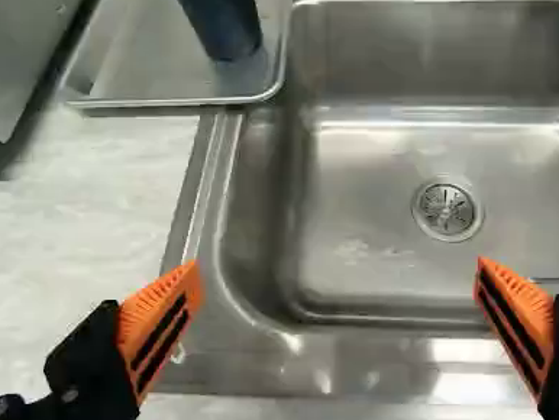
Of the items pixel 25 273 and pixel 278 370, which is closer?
pixel 278 370

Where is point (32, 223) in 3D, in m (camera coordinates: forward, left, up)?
(0.361, 0.224, -0.011)

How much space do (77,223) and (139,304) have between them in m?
0.240

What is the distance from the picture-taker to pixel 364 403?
0.836 feet

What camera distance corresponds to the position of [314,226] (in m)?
0.520

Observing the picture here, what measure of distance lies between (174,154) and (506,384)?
34.9 cm

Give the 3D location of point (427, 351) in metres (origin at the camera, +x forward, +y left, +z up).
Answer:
(0.256, -0.113, -0.107)

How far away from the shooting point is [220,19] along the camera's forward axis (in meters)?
0.343

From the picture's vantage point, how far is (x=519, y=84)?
0.482m

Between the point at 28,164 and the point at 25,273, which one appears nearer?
the point at 25,273

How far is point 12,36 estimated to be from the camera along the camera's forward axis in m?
0.359

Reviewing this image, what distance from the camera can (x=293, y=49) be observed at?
471 mm

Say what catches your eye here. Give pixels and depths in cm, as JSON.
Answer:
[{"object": "tray", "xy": [131, 41], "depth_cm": 42.7}, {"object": "sink", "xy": [358, 164], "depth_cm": 54.8}]

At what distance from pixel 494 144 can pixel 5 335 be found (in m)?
0.640

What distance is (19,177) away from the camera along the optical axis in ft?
1.261

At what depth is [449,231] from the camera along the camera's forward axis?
0.484 m

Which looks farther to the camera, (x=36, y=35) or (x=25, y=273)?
(x=36, y=35)

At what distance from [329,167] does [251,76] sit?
0.752ft
